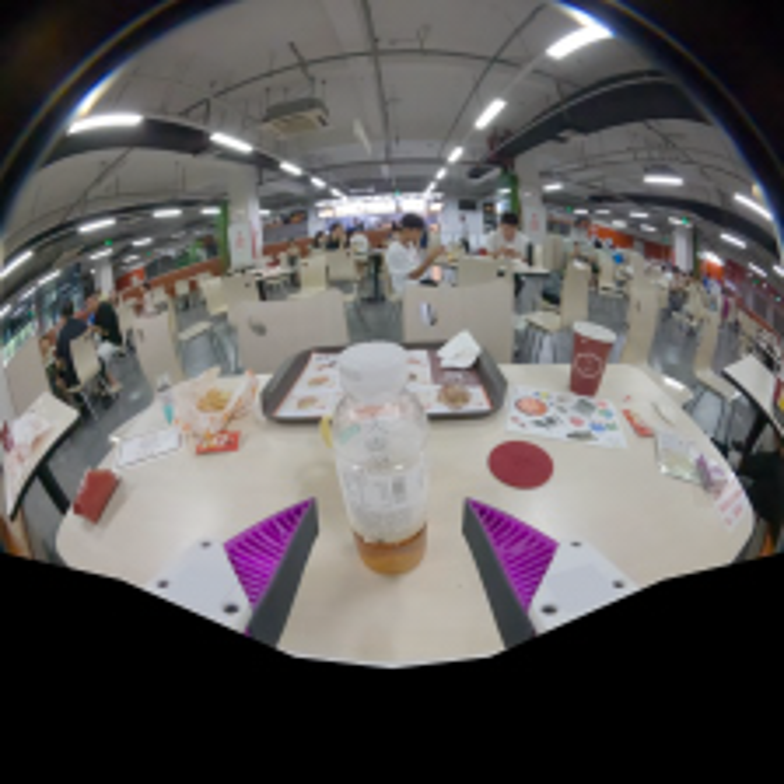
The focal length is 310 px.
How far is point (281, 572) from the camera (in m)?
0.087
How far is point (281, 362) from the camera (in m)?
0.892
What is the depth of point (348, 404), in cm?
17.9
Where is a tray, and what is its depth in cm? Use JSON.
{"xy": [491, 376], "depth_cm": 52.5}
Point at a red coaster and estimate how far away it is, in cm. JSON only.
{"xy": [519, 463], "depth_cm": 36.4}
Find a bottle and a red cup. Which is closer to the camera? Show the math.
Bottle: at (379, 428), depth ≈ 17.1 cm
Red cup: at (593, 344), depth ≈ 44.2 cm
Compare the depths: 17.1 < 44.2
Answer: bottle
